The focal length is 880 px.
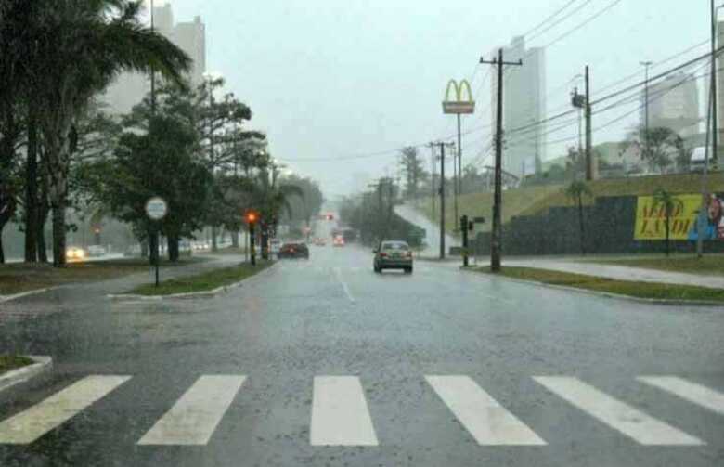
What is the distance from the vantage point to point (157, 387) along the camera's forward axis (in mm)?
9773

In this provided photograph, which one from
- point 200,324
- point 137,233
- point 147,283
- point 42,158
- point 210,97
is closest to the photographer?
point 200,324

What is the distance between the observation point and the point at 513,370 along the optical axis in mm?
10938

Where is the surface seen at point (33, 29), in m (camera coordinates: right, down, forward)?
(-6.18, -3.85, 16.56)

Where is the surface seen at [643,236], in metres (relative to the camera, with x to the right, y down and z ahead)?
(19.23, 0.19, 60.00)

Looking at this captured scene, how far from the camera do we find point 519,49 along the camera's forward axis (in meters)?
52.5

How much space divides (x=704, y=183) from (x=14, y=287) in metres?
31.0

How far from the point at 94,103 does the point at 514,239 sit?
109 feet

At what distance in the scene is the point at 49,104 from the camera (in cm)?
2195

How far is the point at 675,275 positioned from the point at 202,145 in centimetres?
3444

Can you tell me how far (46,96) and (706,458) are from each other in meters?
17.7

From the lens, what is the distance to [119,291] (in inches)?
987

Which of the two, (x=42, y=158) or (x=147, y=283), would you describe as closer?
(x=147, y=283)

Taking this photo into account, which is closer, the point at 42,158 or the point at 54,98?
the point at 54,98

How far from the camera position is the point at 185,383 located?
32.8 feet

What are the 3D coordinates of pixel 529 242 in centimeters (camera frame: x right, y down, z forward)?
(1269, 70, 6656)

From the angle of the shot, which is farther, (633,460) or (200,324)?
(200,324)

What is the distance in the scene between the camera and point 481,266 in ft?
155

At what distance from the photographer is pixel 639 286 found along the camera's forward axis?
2608 cm

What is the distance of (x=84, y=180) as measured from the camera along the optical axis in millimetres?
41594

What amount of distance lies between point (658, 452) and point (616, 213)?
56931 mm

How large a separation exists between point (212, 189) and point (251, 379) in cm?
4549

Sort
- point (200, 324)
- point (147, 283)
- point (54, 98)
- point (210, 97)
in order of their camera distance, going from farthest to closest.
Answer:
1. point (210, 97)
2. point (147, 283)
3. point (54, 98)
4. point (200, 324)
